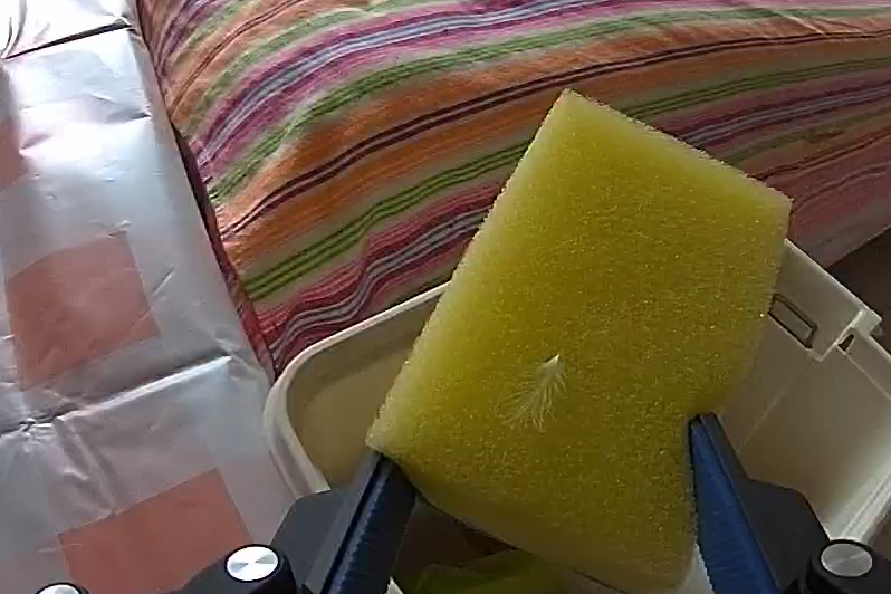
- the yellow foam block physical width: 0.05 metres
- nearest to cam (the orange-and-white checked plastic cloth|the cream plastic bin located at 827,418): The orange-and-white checked plastic cloth
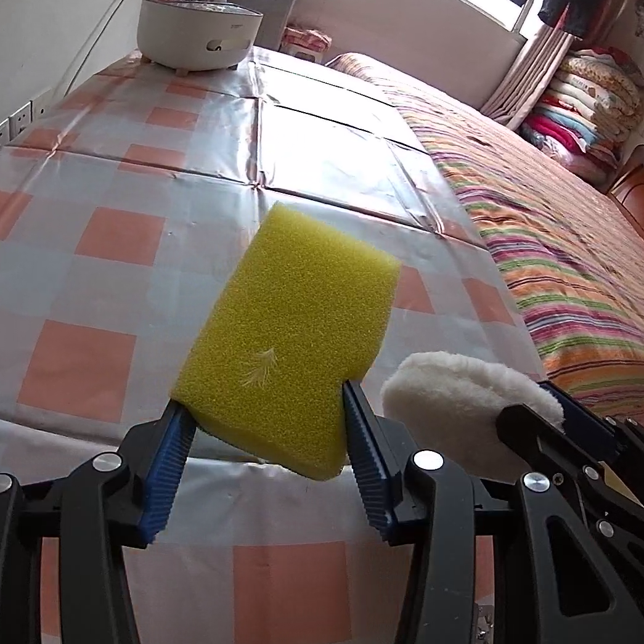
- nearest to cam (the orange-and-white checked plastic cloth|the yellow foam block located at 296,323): The yellow foam block
